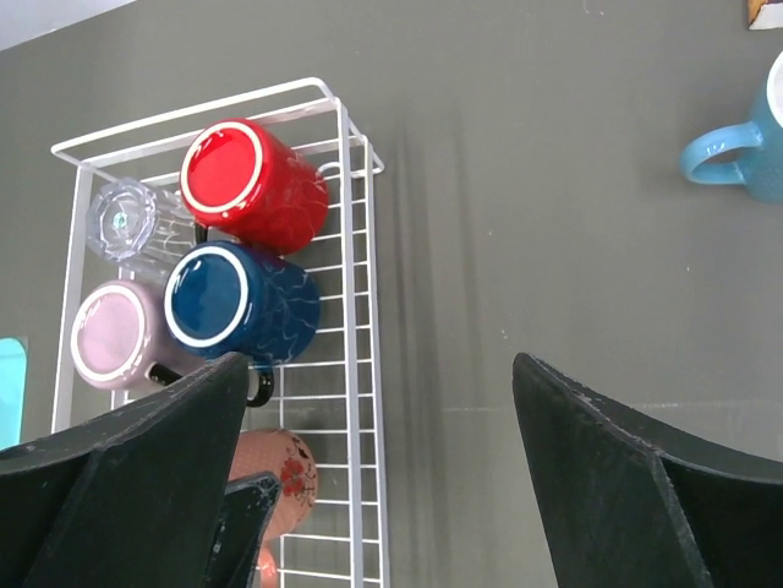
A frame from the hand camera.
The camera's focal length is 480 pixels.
Give the distance from the end effector fingertips to the light blue mug near 753,153. Report lengths in centimeters. Number only.

28.4

